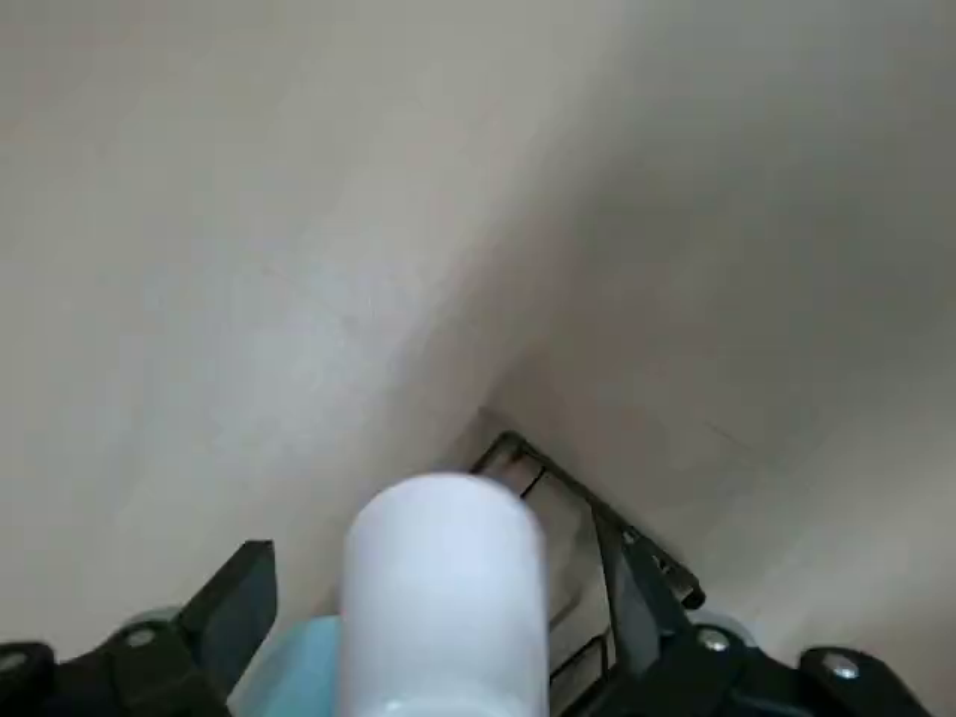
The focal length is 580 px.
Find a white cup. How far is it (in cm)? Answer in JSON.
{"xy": [442, 583], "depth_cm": 15.2}
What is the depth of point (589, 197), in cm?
27.2
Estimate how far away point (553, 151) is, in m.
0.27
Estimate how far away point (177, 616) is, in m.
0.11
